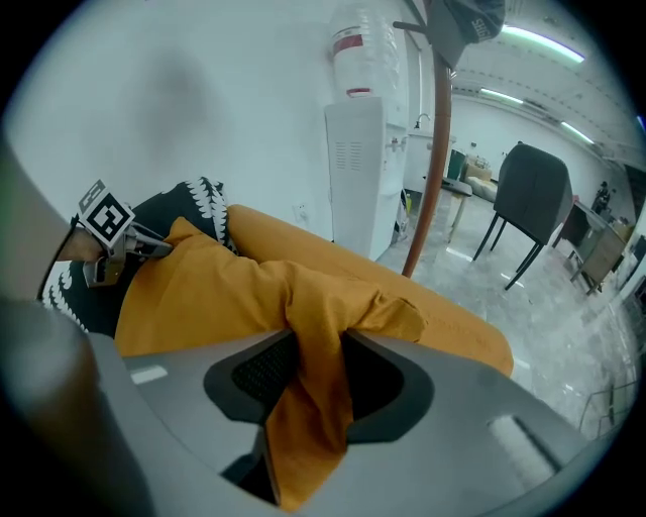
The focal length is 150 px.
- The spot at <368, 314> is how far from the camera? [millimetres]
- It's about 99 mm away.
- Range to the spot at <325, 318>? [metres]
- The camera is 0.091 m from the spot at <325, 318>.
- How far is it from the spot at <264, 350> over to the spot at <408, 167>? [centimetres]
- That's roughly 168.9 cm.
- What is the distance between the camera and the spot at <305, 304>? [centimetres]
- About 9.7 cm from the camera.
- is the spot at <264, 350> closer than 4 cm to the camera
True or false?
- false
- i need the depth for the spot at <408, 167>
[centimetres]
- 121.4 cm, roughly.
